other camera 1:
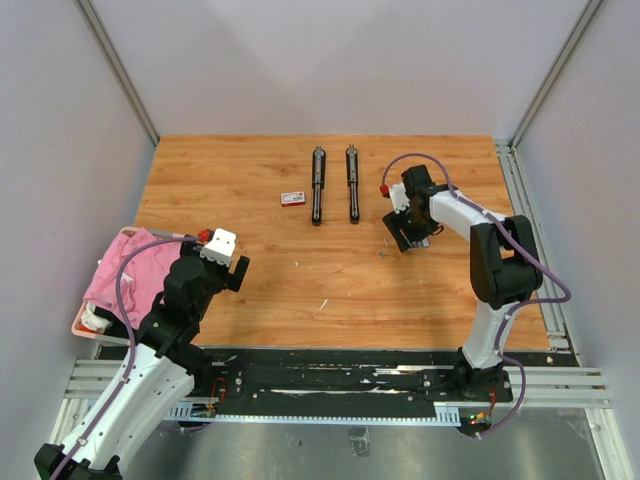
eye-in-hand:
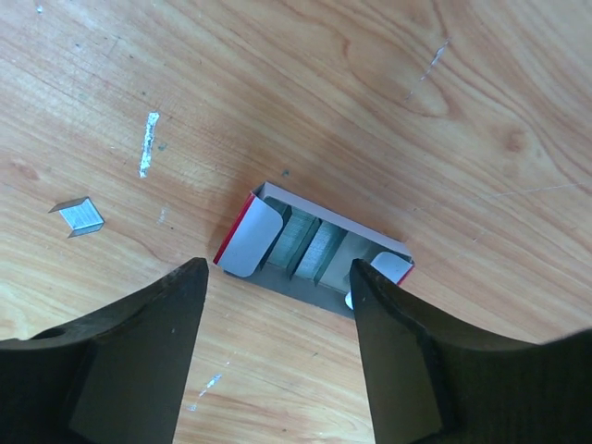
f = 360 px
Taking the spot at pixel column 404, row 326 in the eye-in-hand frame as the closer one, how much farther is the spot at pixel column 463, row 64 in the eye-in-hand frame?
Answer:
About 3.8 cm
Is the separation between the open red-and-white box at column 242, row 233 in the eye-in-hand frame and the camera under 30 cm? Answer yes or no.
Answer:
Yes
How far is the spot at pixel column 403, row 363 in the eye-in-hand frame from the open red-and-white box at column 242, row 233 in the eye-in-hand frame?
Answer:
About 7.4 cm
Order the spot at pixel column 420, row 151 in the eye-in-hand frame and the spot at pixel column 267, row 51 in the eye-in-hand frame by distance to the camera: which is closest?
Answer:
The spot at pixel column 267, row 51 in the eye-in-hand frame
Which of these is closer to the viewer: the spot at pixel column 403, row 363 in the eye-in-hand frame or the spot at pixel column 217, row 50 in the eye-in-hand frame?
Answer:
The spot at pixel column 403, row 363 in the eye-in-hand frame
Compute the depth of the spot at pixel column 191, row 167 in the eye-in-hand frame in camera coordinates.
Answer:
About 13.5 cm
